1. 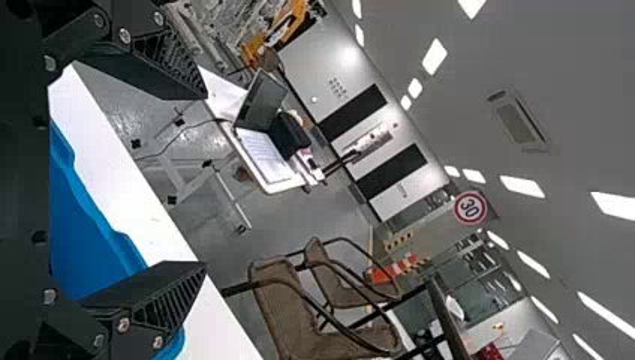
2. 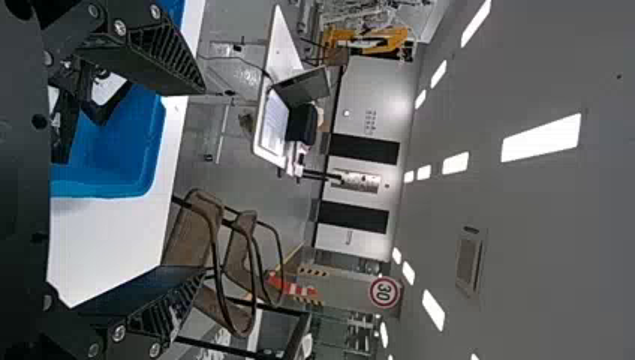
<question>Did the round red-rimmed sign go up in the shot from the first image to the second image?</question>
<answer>No</answer>
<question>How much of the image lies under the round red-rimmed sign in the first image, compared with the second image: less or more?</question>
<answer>More</answer>
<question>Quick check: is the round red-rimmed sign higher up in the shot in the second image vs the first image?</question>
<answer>No</answer>
